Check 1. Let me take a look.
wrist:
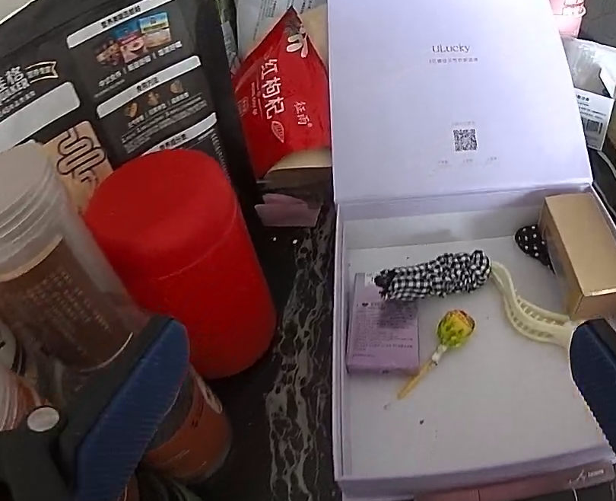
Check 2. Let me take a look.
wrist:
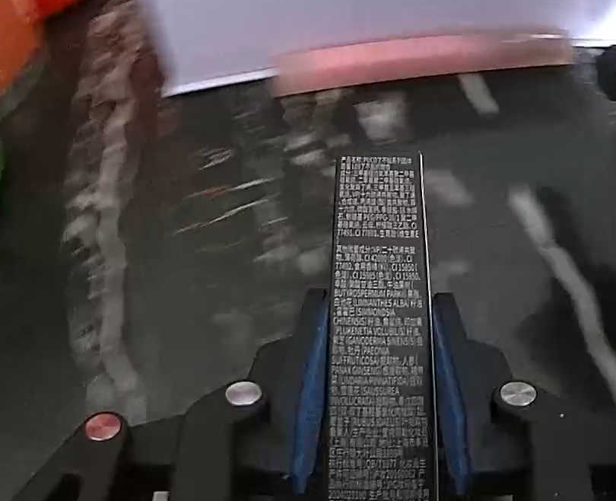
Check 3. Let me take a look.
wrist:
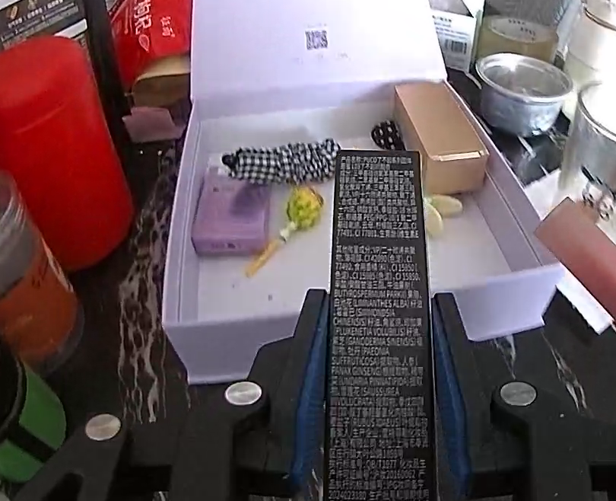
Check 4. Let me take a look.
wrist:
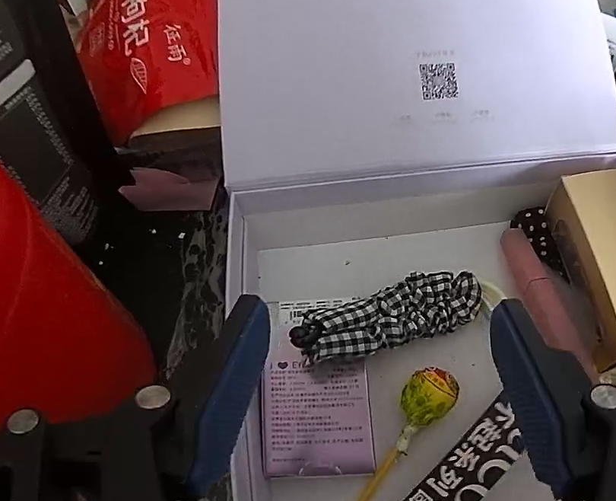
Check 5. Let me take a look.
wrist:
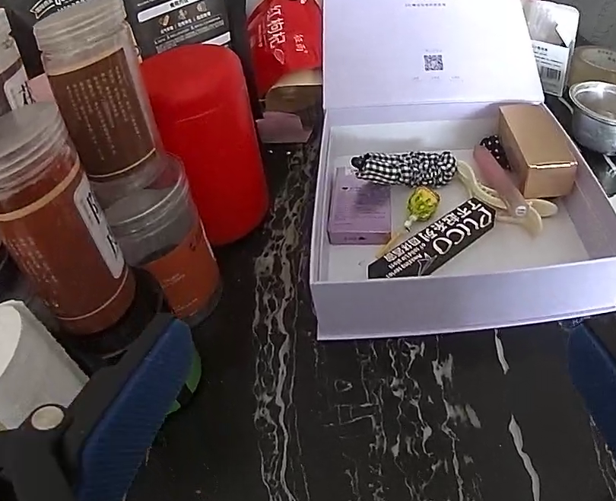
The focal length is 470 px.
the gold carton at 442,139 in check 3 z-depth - 31.3 cm
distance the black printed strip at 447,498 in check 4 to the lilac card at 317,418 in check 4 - 6.8 cm
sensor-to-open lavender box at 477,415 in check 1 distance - 29.4 cm
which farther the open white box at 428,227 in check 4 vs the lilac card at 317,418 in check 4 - the open white box
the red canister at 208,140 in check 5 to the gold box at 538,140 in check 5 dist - 27.4 cm
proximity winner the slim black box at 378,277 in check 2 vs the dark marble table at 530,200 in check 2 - the slim black box
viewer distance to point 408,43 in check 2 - 17.0 cm
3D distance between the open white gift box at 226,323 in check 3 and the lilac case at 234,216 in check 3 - 11.5 cm
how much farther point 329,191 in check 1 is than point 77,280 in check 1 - 23.2 cm
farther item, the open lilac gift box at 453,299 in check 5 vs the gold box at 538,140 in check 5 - the gold box
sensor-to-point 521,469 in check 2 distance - 6.6 cm
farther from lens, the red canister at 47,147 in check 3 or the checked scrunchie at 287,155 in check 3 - the checked scrunchie
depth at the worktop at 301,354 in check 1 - 35.9 cm
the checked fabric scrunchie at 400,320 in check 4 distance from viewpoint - 21.5 cm
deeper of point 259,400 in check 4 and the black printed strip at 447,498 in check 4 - point 259,400 in check 4
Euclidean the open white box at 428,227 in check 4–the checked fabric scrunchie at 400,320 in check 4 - 7.3 cm
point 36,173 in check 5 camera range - 18.8 cm
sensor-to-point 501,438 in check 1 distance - 27.9 cm
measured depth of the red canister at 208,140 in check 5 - 33.4 cm
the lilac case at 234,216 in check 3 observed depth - 32.5 cm
